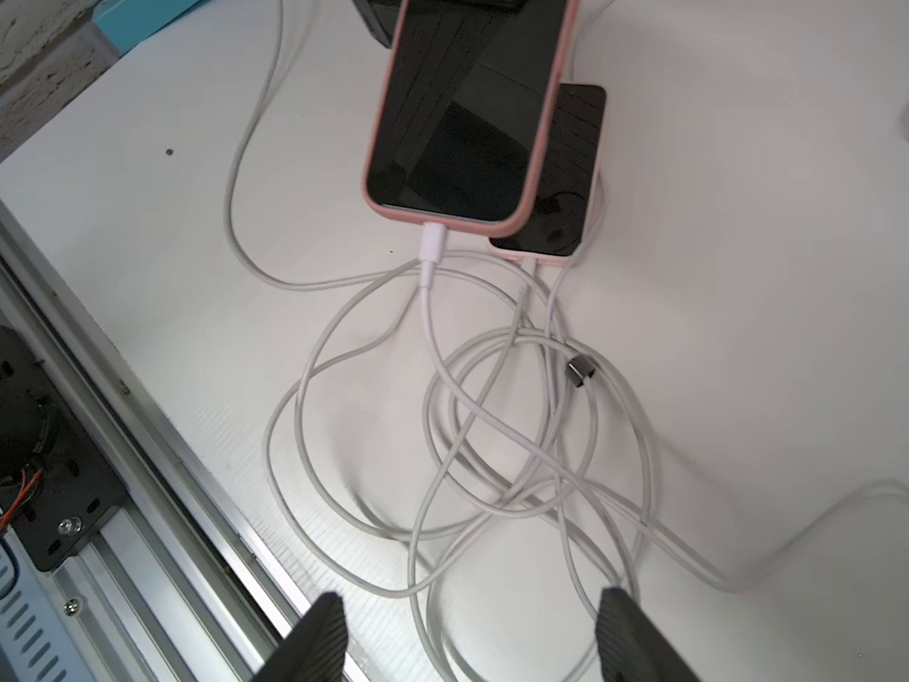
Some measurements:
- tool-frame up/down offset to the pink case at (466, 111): up: 9 centimeters
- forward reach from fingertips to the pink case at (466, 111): 13 centimeters
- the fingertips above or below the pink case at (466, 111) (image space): below
